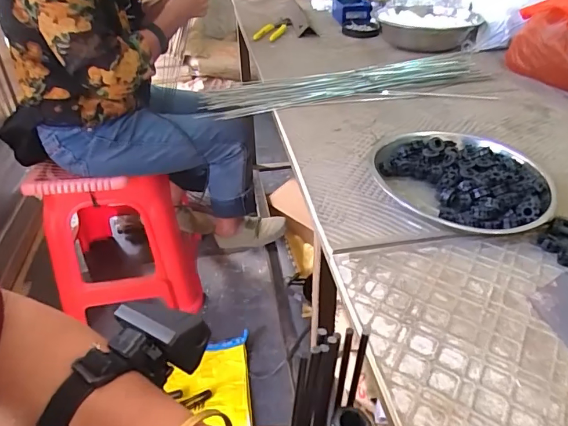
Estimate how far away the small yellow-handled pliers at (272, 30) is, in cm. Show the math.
Opposite edges: (252, 37), (291, 24)
Actual size across the line of sight ~ 9.4 cm
Size in the image = sqrt((291 - 252)**2 + (37 - 24)**2) = 41 px
Focal length ~ 440 px
Distance from the camera = focal length * actual size / size in the image = 440 * 9.4 / 41 = 100.9 cm
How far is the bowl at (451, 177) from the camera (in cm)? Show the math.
Opposite edges: (370, 162), (556, 203)
Actual size across the line of sight ~ 20.8 cm
Size in the image = sqrt((556 - 370)**2 + (203 - 162)**2) = 190 px
Distance from the camera = focal length * actual size / size in the image = 440 * 20.8 / 190 = 48.2 cm
